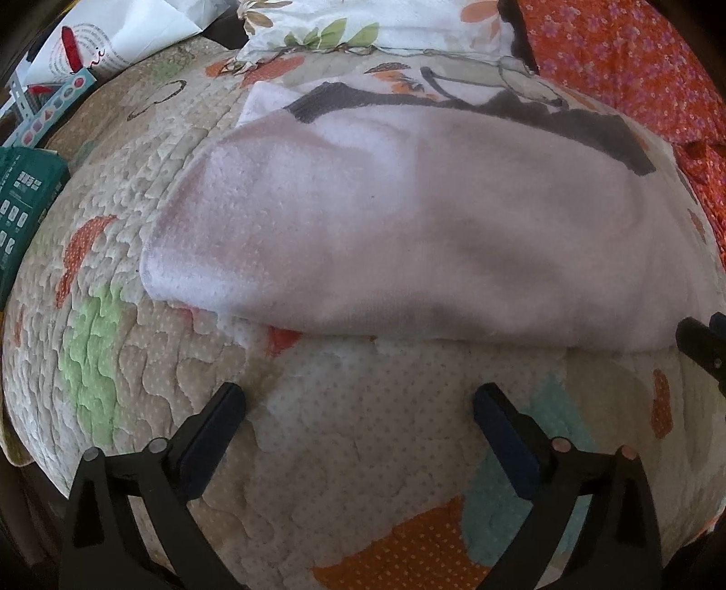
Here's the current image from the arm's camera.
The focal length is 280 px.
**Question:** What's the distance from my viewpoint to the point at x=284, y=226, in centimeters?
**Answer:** 12 cm

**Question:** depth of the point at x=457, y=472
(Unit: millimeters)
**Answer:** 93 mm

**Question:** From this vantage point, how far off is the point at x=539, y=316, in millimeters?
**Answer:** 92 mm

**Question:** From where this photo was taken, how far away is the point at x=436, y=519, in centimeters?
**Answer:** 9 cm

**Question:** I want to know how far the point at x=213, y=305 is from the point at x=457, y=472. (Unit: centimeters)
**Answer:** 12 cm

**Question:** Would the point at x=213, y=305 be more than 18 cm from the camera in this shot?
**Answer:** no

